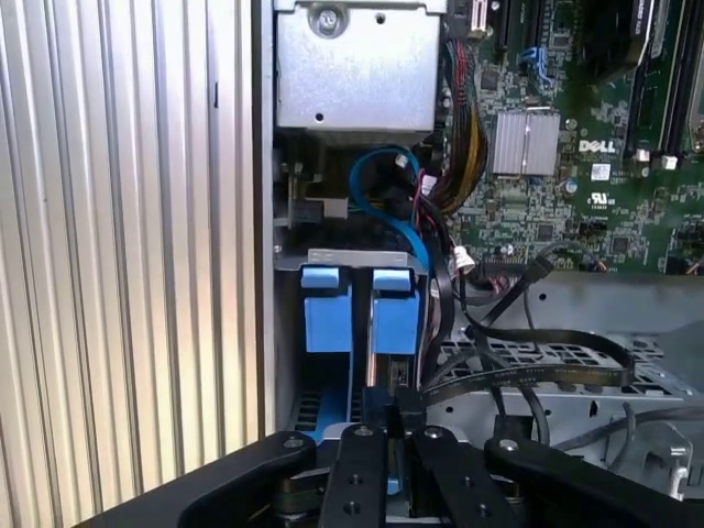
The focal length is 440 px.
Q: Of the two, the disk at pixel (x=394, y=315) and the green board at pixel (x=594, y=142), which one is farther back?
A: green board
Q: Depth ordering question: the spot at (x=590, y=444) in front of the spot at (x=589, y=356) relative to the camera?
A: Yes.
Q: Distance of the spot at (x=229, y=69) from the lens (inches)? Digits only.
A: 12.8
